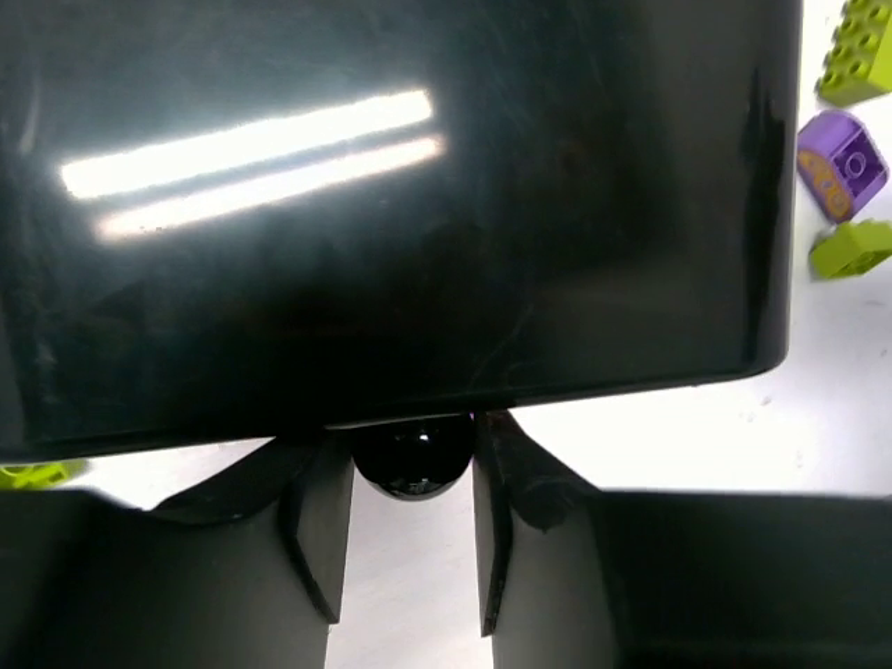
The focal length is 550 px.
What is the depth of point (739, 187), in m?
0.10
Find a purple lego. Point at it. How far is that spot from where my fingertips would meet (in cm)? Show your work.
Where the fingertips would meet: pixel (415, 401), depth ~ 14.9 cm
Purple lego: pixel (841, 166), depth ~ 31.9 cm
Forward = object depth - fingertip depth = 31.9 - 14.9 = 17.0 cm
Right of the fingertips ~ 24.5 cm
Down from the fingertips ~ -11.9 cm
Total distance = sqrt(forward**2 + right**2 + down**2) = sqrt(17.0**2 + 24.5**2 + (-11.9)**2) = 32.1 cm
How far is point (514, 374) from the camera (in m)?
0.10
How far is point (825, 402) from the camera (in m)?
0.36
